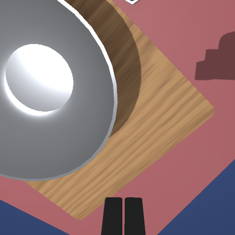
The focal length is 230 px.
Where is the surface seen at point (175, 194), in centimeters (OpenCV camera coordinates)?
(8.1, 10.5, 32.0)

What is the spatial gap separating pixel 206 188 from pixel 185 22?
4.156 feet

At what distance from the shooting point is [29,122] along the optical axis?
0.941 ft

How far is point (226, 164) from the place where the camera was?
11.60 inches

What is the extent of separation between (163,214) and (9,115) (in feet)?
0.809

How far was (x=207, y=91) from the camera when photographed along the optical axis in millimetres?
261

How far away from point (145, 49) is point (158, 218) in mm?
240

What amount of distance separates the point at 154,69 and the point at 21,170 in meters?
0.183

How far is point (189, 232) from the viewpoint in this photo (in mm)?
1457

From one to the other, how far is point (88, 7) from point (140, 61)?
0.249 feet

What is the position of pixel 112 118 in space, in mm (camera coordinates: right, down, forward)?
(-5, 1, 215)

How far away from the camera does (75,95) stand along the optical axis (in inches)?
10.70

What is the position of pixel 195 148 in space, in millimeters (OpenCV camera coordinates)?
(98, 38, 290)

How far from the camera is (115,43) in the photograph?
250 mm

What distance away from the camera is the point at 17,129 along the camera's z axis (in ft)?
0.928

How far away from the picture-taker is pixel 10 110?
284 millimetres

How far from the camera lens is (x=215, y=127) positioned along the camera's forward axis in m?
0.276
